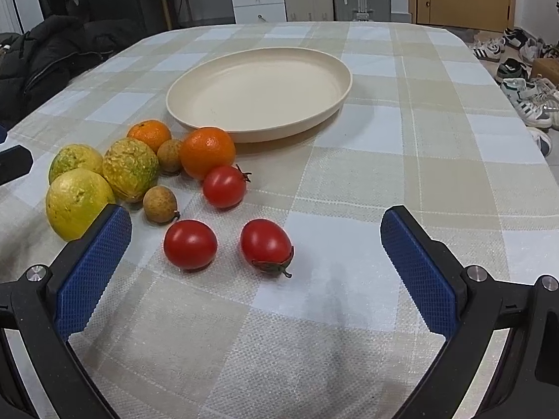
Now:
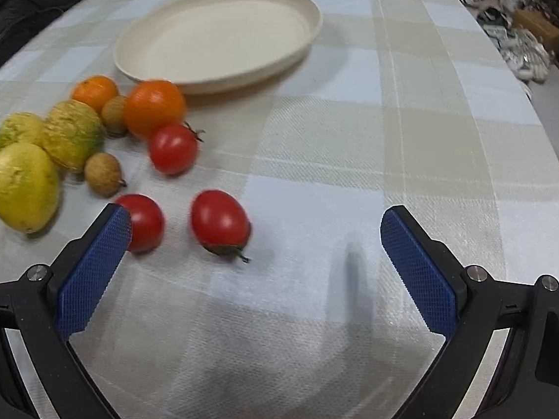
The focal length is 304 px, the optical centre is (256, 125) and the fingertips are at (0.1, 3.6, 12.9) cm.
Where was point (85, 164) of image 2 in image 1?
[144, 194]
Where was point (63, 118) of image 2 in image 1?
[126, 152]
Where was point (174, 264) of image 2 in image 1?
[223, 281]
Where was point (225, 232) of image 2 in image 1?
[271, 253]
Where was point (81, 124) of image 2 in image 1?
[142, 160]
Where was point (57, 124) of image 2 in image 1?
[119, 157]
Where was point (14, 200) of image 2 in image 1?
[76, 217]
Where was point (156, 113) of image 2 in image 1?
[211, 156]
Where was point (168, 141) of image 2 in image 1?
[220, 179]
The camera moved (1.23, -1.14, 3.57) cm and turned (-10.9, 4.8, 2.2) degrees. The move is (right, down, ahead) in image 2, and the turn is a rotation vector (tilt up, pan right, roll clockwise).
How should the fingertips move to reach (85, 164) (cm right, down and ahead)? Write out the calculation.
Match in image 1: (144, 194)
Lens distortion: too large to triangulate
Depth ≈ 19.1 cm
Right of the camera ≈ -12.2 cm
Down from the camera ≈ 2.8 cm
From the fingertips = (right, down, depth) − fingertips = (-12.2, 2.8, 19.1) − (0.1, 3.6, 12.9) = (-12.3, -0.8, 6.2) cm
Would the fingertips close on that exact spot? no
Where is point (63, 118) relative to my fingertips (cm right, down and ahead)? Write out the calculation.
Match in image 1: (126, 152)
Lens distortion: too large to triangulate
Depth ≈ 18.4 cm
Right of the camera ≈ -13.7 cm
Down from the camera ≈ -0.5 cm
From the fingertips = (right, down, depth) − fingertips = (-13.7, -0.5, 18.4) − (0.1, 3.6, 12.9) = (-13.8, -4.1, 5.5) cm
Would the fingertips close on that exact spot? no
